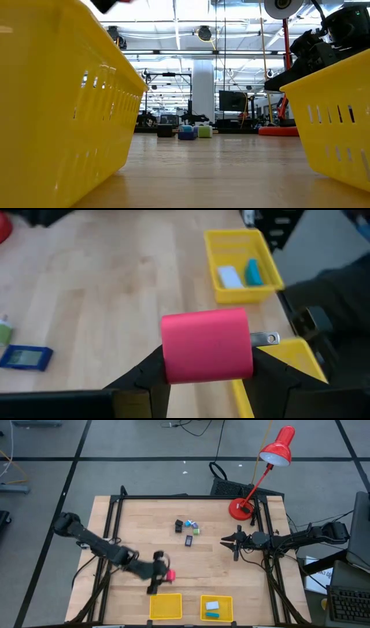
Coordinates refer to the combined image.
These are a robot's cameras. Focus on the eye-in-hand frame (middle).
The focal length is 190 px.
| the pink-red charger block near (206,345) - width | 0.039 m |
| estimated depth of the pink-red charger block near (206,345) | 0.083 m |
